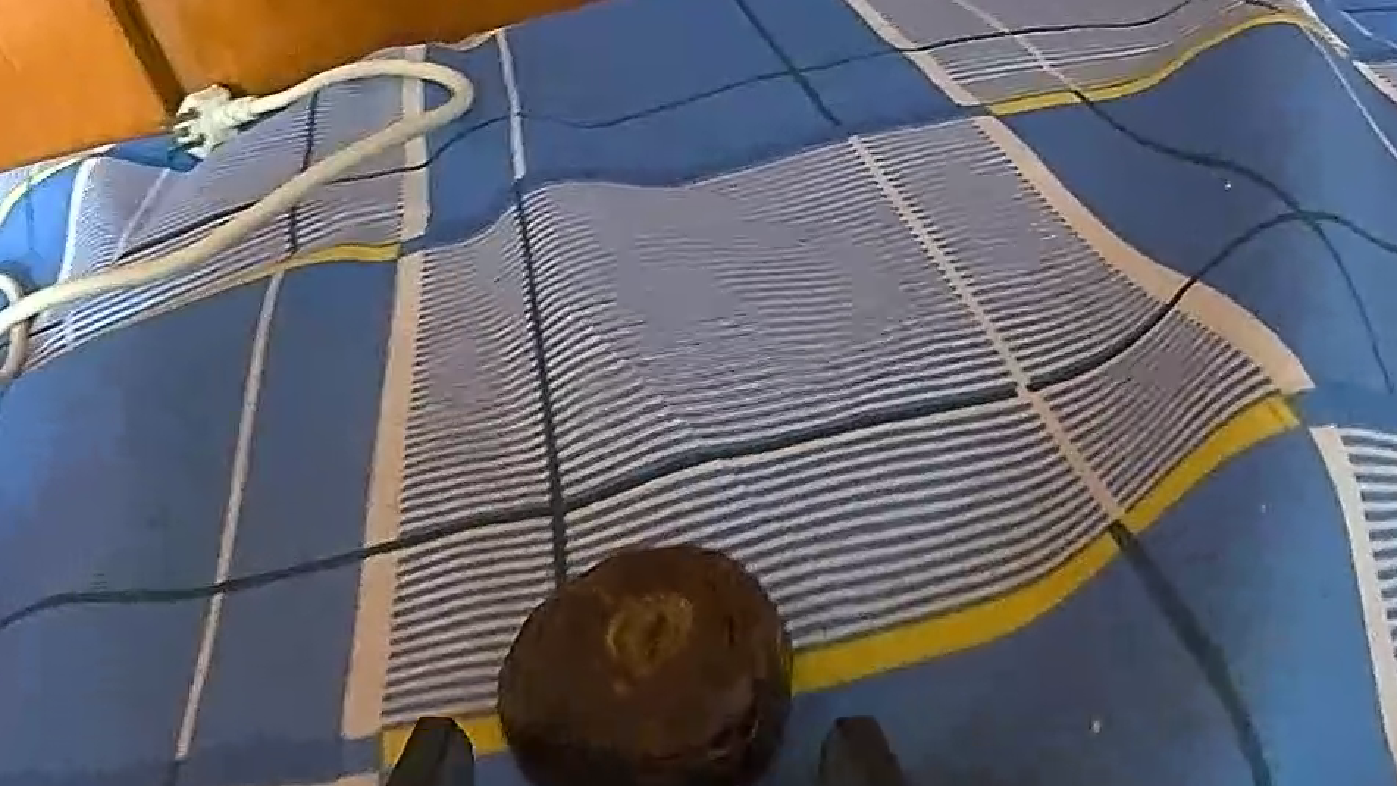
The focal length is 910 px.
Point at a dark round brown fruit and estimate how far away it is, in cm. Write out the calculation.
Pixel: (644, 680)
Edge pixels: (500, 682), (789, 682)
Span in the image = 789 - 500 = 289 px
Physical span ≈ 4.1 cm
Depth = focal length * physical span / span in the image = 910 * 4.1 / 289 = 12.9 cm
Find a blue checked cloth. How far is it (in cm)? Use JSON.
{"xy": [1289, 435], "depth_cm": 13.7}
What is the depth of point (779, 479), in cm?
16.0
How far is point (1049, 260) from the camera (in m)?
0.18
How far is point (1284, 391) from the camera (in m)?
0.14
